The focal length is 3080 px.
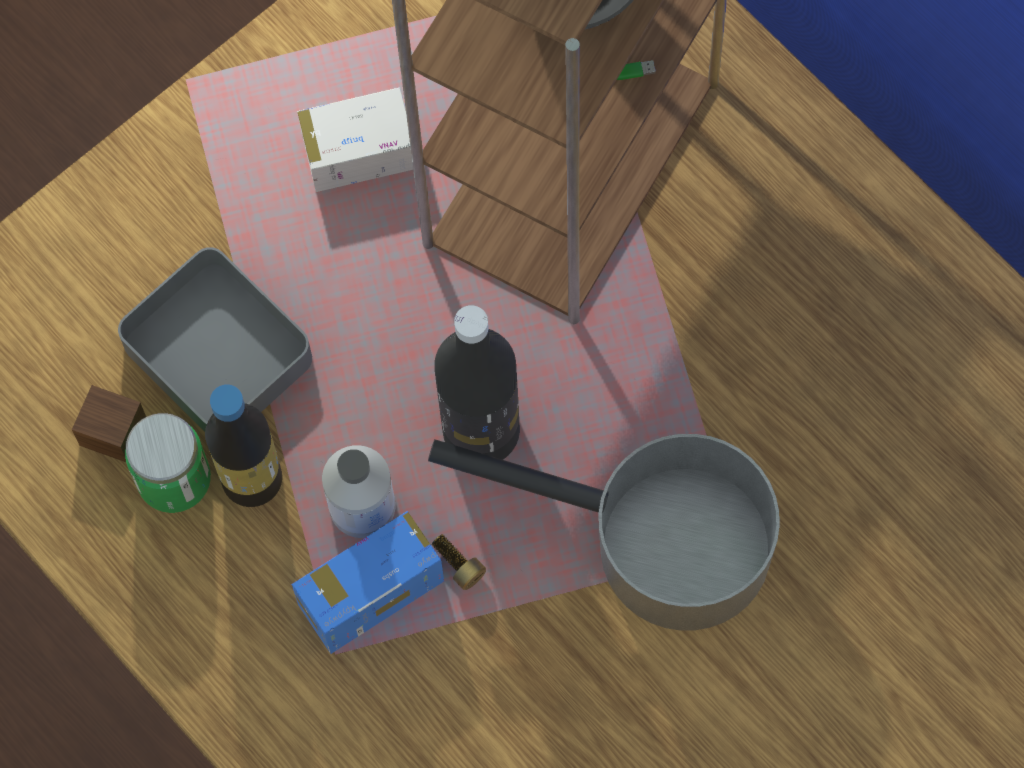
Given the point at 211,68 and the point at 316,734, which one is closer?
the point at 316,734

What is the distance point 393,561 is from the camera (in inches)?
114.29

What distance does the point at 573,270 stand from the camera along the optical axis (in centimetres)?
292.3

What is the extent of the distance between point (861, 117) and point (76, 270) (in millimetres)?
875

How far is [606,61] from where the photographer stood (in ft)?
8.842

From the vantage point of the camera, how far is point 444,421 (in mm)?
2941

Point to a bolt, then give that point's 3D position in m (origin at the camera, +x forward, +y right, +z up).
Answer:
[460,563], at (2.958, -0.049, -0.172)

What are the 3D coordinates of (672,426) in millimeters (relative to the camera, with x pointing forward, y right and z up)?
(3021, 157, -42)

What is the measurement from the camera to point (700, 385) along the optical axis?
9.960ft

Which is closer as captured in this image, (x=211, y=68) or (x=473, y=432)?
(x=473, y=432)

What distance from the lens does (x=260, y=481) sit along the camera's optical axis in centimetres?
294.1

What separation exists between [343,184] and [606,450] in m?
0.387

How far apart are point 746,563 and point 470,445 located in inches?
11.41

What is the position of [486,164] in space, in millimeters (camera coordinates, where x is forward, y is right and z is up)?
(2887, -24, 206)

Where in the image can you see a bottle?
[358, 490]

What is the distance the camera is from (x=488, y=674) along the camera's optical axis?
2.942m

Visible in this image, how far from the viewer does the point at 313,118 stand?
3.077m

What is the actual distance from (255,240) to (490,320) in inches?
9.94
